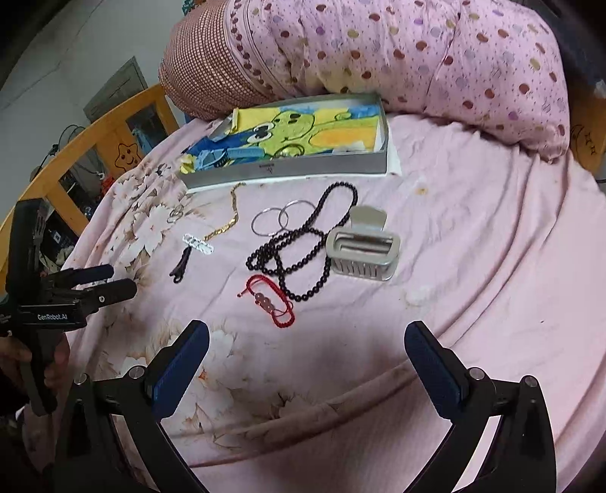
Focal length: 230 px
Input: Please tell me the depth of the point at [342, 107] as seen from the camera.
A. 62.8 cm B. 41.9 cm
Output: B
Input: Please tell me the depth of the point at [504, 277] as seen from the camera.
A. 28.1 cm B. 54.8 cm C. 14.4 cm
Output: C
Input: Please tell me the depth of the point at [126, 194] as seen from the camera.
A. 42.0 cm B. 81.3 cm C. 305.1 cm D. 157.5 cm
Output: A
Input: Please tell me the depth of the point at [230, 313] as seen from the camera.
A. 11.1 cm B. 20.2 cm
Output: B
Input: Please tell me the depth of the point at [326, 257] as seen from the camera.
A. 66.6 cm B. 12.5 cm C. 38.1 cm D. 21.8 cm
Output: D
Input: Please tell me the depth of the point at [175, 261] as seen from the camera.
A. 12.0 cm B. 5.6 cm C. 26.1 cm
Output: C
